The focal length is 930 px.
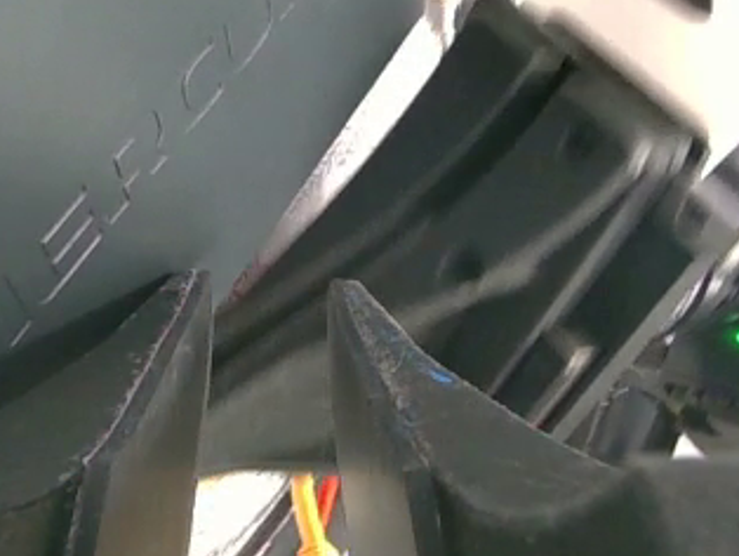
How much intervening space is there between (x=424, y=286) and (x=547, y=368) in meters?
0.034

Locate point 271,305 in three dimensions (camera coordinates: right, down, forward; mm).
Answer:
(-21, 5, 193)

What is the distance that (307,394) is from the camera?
0.198 meters

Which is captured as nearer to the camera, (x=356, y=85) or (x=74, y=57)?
(x=74, y=57)

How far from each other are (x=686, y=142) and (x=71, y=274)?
0.401 feet

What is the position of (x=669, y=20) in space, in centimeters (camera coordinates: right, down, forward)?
(5.8, -5.0, 18.1)

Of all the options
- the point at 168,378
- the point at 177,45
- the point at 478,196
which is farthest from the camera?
the point at 478,196

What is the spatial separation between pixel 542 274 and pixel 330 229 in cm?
4.4

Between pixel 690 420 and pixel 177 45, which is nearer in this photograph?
pixel 177 45

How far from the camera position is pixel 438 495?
6.6 centimetres

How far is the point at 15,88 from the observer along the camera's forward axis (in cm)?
9.6

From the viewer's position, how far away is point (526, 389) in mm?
203

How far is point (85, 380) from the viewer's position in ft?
0.313

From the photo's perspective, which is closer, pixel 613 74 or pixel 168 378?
pixel 168 378

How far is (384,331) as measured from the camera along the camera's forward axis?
116 millimetres

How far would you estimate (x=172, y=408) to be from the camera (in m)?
0.099

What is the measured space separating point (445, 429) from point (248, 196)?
0.280ft

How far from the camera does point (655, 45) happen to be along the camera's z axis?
0.607ft

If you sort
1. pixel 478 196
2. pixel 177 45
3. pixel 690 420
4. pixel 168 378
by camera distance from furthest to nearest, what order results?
1. pixel 690 420
2. pixel 478 196
3. pixel 177 45
4. pixel 168 378

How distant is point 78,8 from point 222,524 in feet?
0.771

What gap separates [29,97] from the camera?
9.9 cm

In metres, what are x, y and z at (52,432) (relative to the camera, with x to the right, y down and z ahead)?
(-0.028, 0.014, 0.081)
